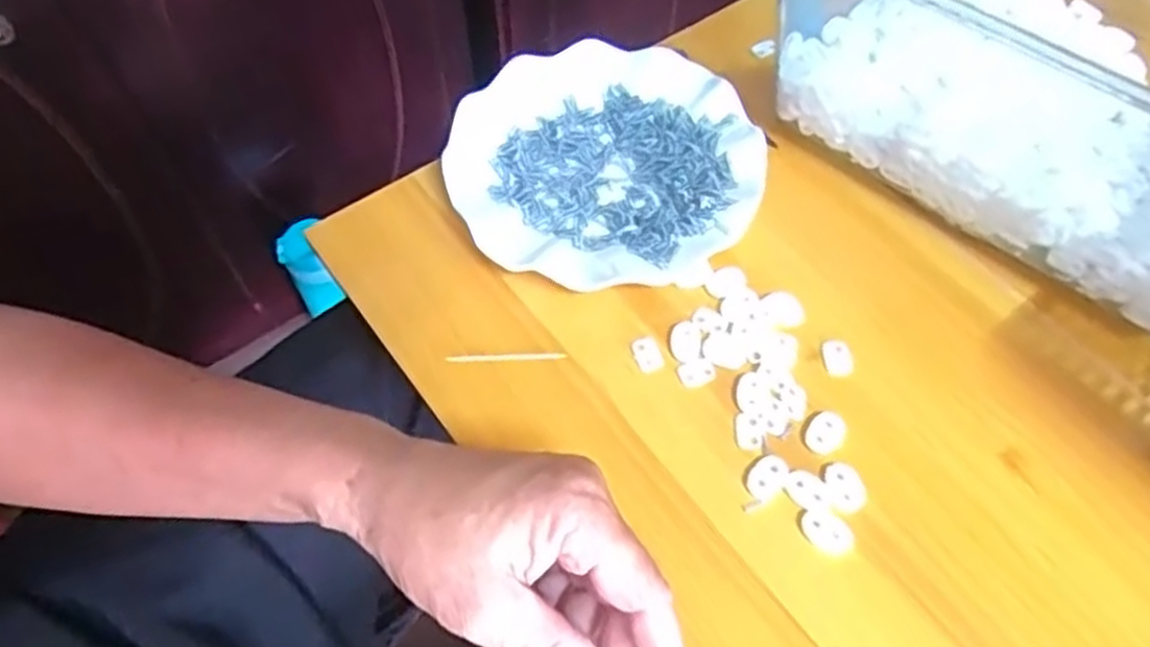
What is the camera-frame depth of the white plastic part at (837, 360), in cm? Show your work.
Edge pixels: (837, 339), (837, 377)
Real size across the view ~ 2.0 cm
Size in pixels = 377 - 339 = 38 px
Focal length ~ 800 px
Depth = focal length * real size / size in pixels = 800 * 2.0 / 38 = 42.1 cm
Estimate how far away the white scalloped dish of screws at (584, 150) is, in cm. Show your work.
Edge pixels: (441, 164), (766, 164)
Real size across the view ~ 19.7 cm
Size in pixels = 766 - 441 = 325 px
Depth = focal length * real size / size in pixels = 800 * 19.7 / 325 = 48.5 cm
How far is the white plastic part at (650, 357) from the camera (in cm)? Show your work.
Edge pixels: (640, 338), (654, 371)
Real size across the view ~ 2.0 cm
Size in pixels = sqrt((654 - 640)**2 + (371 - 338)**2) = 36 px
Depth = focal length * real size / size in pixels = 800 * 2.0 / 36 = 44.4 cm
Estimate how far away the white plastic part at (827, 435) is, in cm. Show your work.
Edge pixels: (825, 410), (825, 455)
Real size across the view ~ 2.2 cm
Size in pixels = 455 - 410 = 45 px
Depth = focal length * real size / size in pixels = 800 * 2.2 / 45 = 39.1 cm
